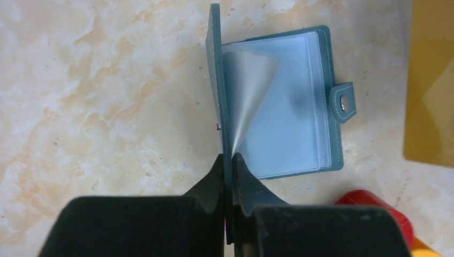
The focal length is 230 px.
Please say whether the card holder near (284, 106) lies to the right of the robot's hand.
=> Yes
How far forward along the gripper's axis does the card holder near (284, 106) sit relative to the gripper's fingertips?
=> 3.8 cm
